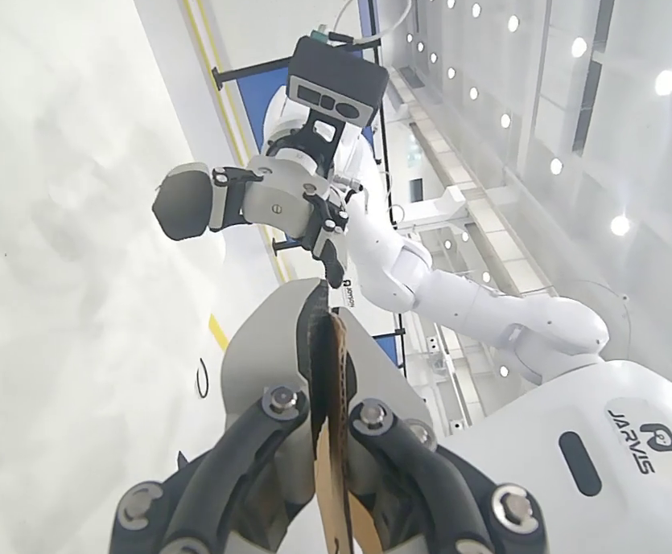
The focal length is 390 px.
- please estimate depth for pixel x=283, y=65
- About 2.79 metres.
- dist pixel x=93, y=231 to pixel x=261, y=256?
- About 3.00 metres.
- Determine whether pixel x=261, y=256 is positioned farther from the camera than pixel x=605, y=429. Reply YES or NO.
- YES.
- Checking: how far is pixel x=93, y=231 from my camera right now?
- About 0.36 metres.
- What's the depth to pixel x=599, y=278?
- About 4.59 metres.
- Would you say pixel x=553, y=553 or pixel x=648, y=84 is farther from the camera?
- Pixel x=648, y=84.
